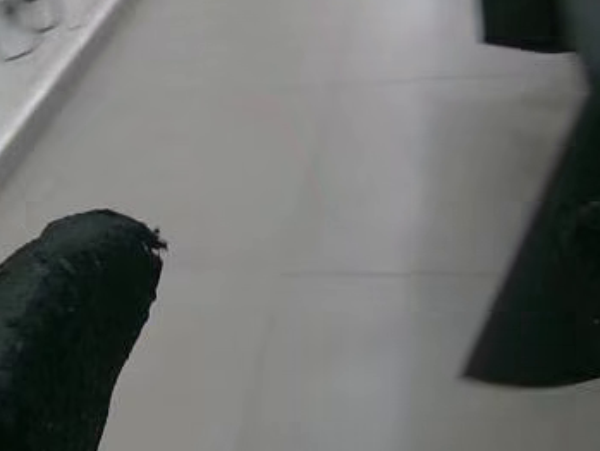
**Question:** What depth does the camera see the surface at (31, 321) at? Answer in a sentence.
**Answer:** The camera is separated from the surface at (31, 321) by 7 centimetres.

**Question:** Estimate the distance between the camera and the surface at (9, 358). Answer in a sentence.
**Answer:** The surface at (9, 358) lies at roughly 7 centimetres from the camera.

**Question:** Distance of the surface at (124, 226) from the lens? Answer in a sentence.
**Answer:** From the viewpoint of this photo, the surface at (124, 226) is 9 centimetres away.

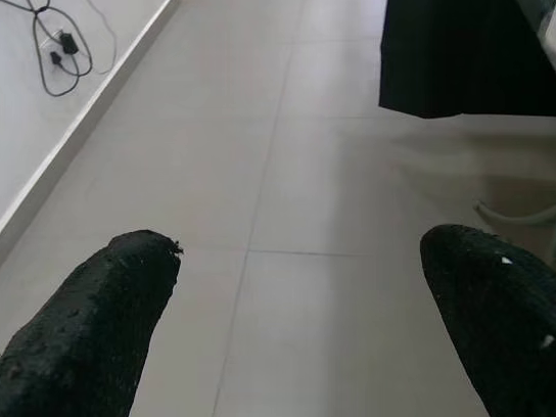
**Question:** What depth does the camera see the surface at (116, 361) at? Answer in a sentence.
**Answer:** The camera is separated from the surface at (116, 361) by 7 centimetres.

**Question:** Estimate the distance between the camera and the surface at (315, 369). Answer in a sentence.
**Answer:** The surface at (315, 369) lies at roughly 85 centimetres from the camera.

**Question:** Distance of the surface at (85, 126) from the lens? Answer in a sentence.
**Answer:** From the viewpoint of this photo, the surface at (85, 126) is 142 centimetres away.

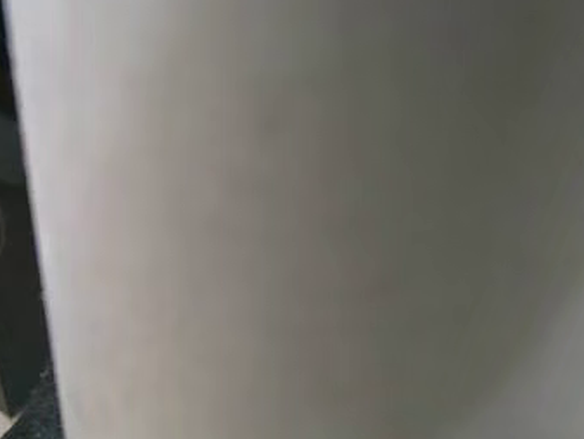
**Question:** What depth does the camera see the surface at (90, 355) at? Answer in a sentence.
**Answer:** The camera is separated from the surface at (90, 355) by 6 centimetres.

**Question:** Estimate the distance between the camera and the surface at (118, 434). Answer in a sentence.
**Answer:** The surface at (118, 434) lies at roughly 6 centimetres from the camera.

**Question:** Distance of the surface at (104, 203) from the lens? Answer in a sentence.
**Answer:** From the viewpoint of this photo, the surface at (104, 203) is 6 centimetres away.

